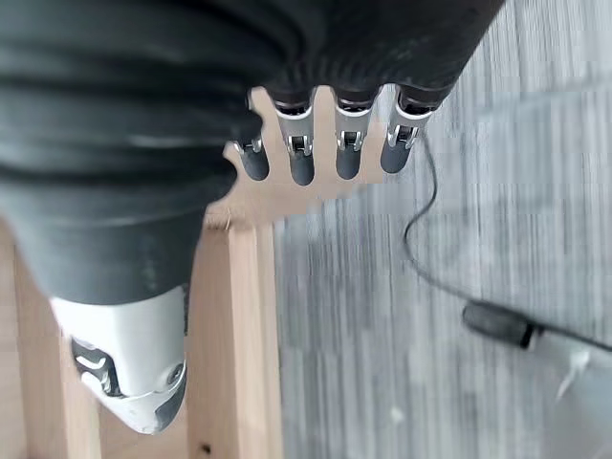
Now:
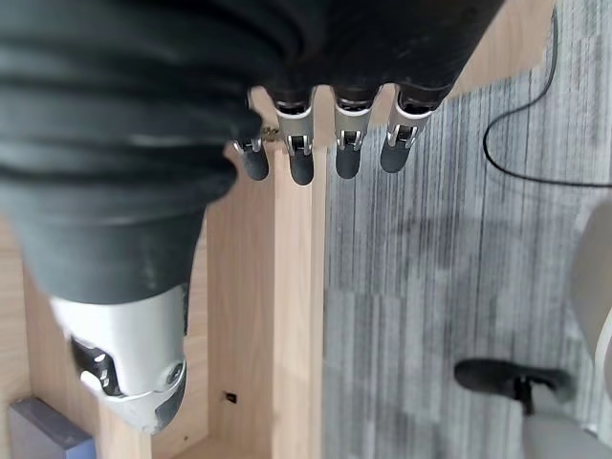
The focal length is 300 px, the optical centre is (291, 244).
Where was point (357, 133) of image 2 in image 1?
on the gripper
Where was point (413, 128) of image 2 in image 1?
on the gripper
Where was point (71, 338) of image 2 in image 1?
on the gripper
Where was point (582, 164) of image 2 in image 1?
[459, 243]
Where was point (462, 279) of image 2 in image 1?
[381, 338]
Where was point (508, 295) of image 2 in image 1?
[416, 351]
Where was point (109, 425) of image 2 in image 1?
out of view
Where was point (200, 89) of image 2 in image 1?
on the gripper
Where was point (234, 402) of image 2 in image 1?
[206, 453]
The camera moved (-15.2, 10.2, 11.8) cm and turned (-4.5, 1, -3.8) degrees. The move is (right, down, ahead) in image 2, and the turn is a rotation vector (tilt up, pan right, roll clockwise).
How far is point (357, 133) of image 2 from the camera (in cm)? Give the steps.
Match in image 1: it moves with the camera, so can't triangulate
Depth by eye ≈ 15.2 cm
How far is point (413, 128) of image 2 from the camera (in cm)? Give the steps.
Match in image 1: it moves with the camera, so can't triangulate
Depth by eye ≈ 13.3 cm
